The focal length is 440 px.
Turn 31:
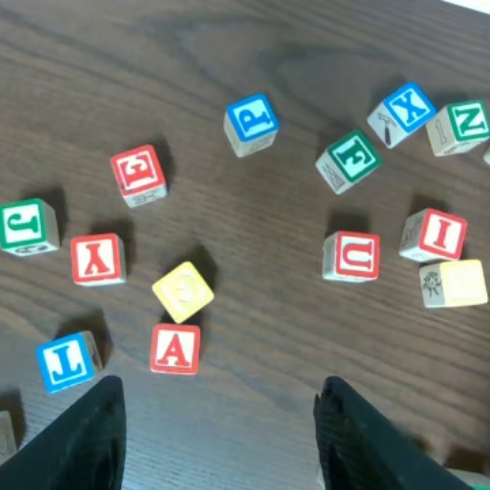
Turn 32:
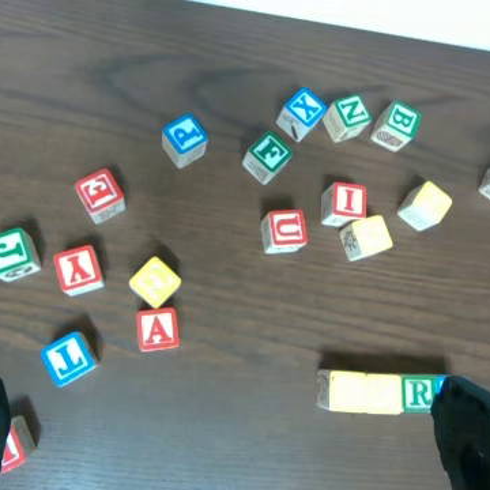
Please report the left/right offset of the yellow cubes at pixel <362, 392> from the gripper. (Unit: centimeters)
Right by 11.4 centimeters.
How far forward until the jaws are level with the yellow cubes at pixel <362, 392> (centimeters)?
19.1 centimeters.
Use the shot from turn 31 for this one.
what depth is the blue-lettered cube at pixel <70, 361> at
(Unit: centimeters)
27.5 centimeters.
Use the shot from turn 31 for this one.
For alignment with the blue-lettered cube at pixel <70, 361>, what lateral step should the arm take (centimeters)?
Left by 9.2 centimeters.
